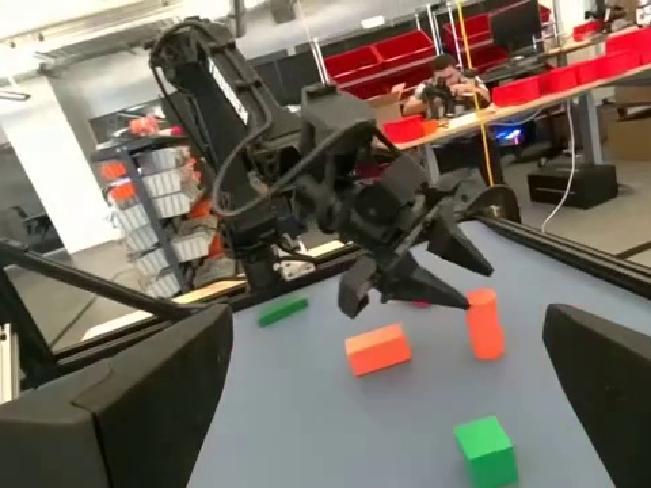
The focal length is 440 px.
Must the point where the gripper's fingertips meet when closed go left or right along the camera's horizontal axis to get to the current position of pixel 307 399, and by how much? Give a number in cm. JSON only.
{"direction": "left", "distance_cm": 3.3}

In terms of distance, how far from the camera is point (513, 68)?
3.479 metres

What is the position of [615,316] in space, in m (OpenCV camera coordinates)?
(0.273, 0.068, 0.396)

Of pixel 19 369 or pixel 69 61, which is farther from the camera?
pixel 69 61

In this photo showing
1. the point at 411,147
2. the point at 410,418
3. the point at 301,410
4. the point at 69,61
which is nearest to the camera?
the point at 410,418

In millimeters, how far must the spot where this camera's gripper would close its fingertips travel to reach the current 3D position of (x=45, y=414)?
73

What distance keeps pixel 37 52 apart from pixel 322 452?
16.476 ft

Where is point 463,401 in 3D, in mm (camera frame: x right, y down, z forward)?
(116, 133, 361)

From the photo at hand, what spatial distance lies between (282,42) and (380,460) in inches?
168.68

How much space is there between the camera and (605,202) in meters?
2.511

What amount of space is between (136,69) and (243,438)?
4784 millimetres

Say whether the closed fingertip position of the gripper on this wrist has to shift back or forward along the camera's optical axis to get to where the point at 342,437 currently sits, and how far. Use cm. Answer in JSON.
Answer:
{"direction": "forward", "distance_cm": 25.9}

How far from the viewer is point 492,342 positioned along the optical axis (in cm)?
39.1

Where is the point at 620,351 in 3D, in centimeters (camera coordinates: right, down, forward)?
(5.5, 2.0, 7.8)

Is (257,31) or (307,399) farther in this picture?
(257,31)

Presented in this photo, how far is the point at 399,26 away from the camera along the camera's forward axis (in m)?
4.012

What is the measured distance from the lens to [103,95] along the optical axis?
4.422 metres

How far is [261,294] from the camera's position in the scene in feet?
2.241

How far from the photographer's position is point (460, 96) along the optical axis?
2.588 metres

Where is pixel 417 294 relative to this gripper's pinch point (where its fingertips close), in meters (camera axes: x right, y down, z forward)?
(0.069, 0.028, 0.296)

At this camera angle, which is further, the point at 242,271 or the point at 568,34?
the point at 568,34

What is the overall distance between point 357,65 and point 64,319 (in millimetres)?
3095

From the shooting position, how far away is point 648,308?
39.2 cm

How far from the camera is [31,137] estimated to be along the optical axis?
14.349 ft

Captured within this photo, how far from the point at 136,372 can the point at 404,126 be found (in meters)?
2.481

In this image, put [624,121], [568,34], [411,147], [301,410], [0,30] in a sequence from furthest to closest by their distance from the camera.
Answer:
[0,30] > [568,34] > [624,121] > [411,147] > [301,410]

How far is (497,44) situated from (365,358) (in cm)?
413.7
